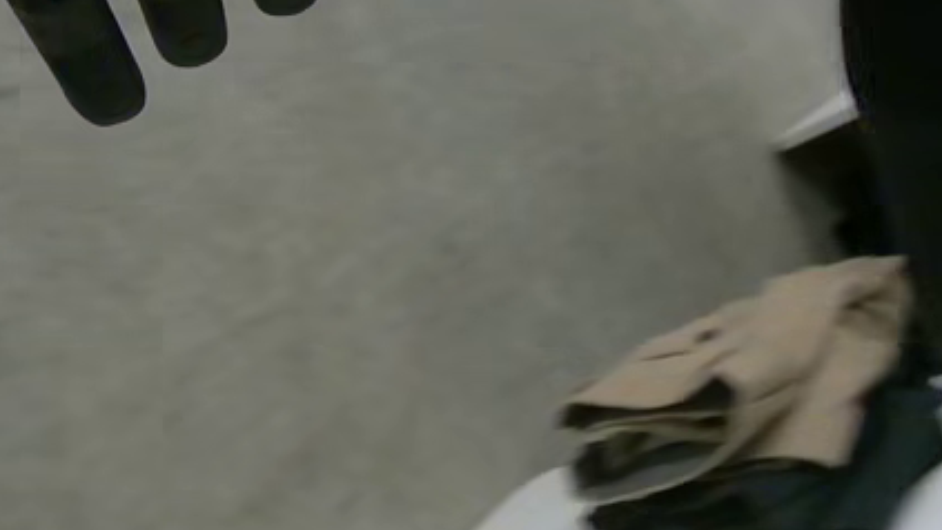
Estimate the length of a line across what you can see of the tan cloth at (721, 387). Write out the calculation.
Actual size: about 23.2 cm
Edges: (562, 419), (898, 352)
Size in pixels = sqrt((898 - 562)^2 + (419 - 352)^2) = 343 px
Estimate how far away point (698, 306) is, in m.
1.34
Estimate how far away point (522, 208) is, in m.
1.12
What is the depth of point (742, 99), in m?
1.64
